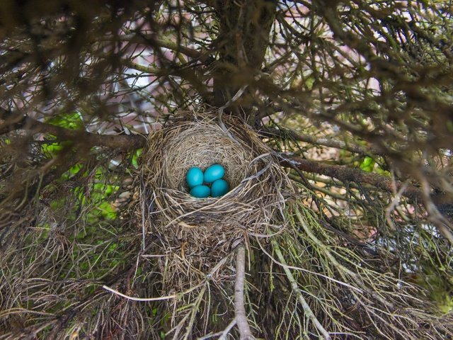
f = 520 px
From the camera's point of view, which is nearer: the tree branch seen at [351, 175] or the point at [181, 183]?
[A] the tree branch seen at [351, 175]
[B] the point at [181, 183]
A
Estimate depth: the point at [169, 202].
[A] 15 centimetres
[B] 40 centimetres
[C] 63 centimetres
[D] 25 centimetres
C
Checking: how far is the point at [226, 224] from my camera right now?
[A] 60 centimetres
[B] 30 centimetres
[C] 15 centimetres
A
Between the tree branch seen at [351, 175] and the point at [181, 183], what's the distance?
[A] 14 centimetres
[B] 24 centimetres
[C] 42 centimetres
B
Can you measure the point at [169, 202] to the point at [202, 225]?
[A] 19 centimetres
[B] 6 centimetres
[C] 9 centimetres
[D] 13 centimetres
B
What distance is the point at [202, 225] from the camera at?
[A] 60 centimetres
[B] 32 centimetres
A
